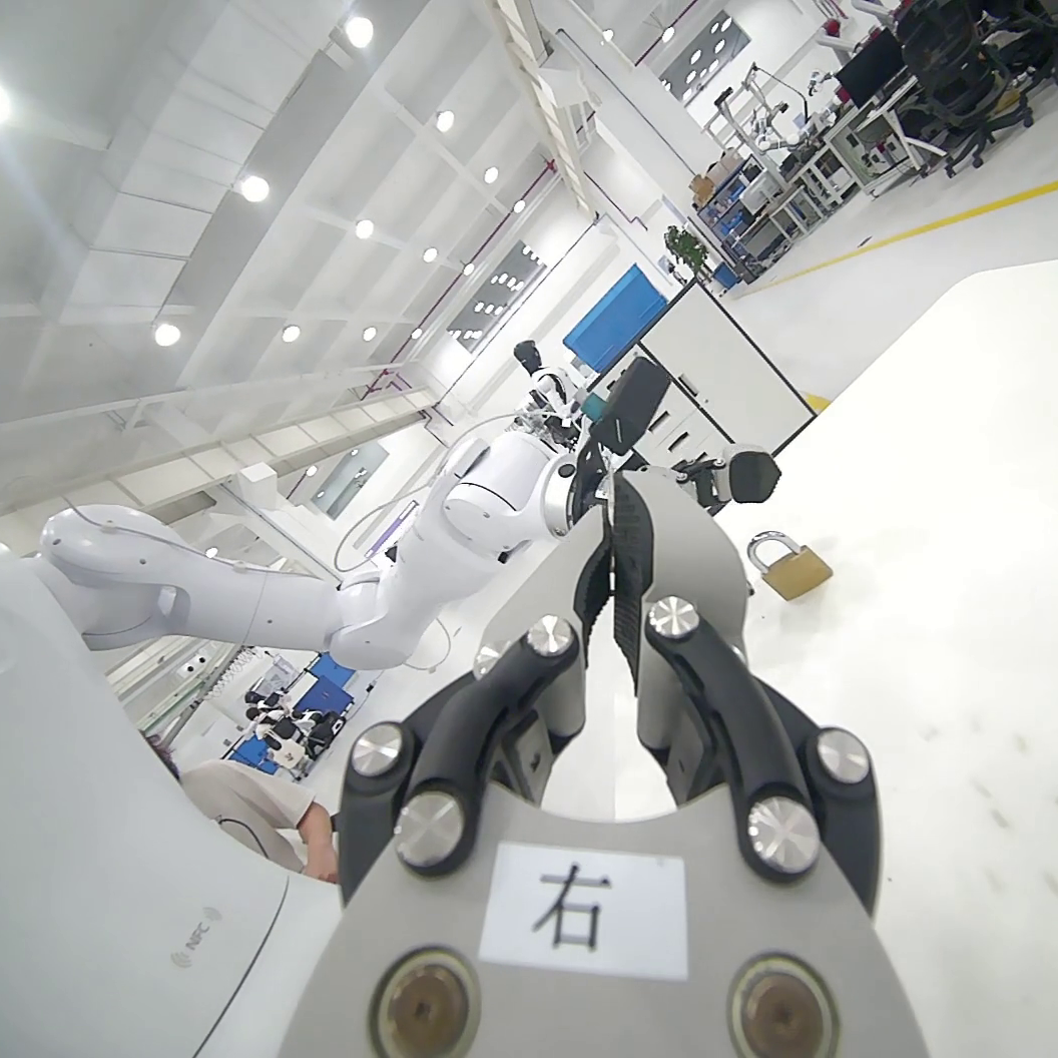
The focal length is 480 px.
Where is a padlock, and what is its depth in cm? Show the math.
Pixel: (789, 565)
Opposite edges: (766, 583), (803, 545)
Apparent size = √((803 − 766)² + (583 − 545)²) = 53 px
Physical size ≈ 4.2 cm
Distance = focal length × physical size / apparent size = 480 × 4.2 / 53 = 38.0 cm
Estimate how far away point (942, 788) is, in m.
0.204
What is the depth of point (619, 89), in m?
4.840
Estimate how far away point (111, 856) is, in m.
0.273
